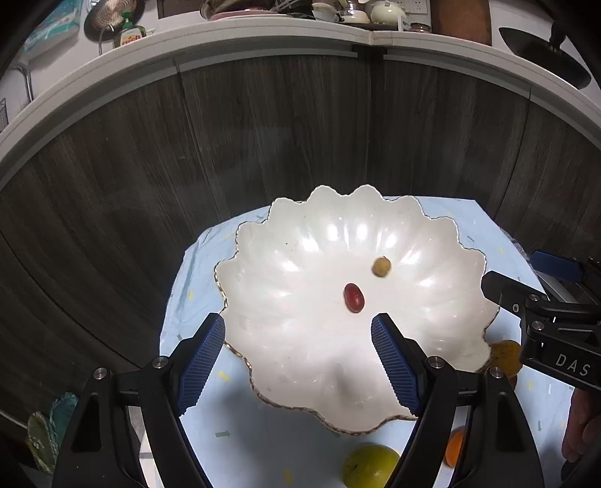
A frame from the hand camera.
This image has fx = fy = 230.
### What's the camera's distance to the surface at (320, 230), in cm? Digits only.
29.9

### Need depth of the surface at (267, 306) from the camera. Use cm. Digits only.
23.8

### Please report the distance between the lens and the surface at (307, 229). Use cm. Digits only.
29.6

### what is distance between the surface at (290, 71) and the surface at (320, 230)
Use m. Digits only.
0.307

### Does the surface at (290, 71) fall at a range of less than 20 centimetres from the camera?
no

